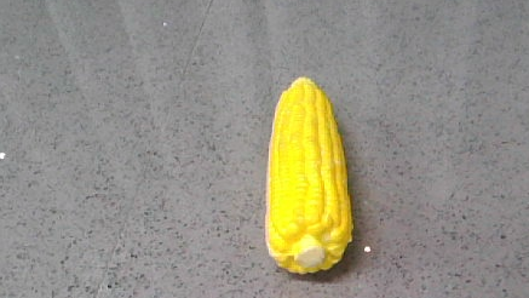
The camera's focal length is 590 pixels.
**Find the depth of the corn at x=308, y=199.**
Roughly 32.3 cm.

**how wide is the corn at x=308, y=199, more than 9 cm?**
No

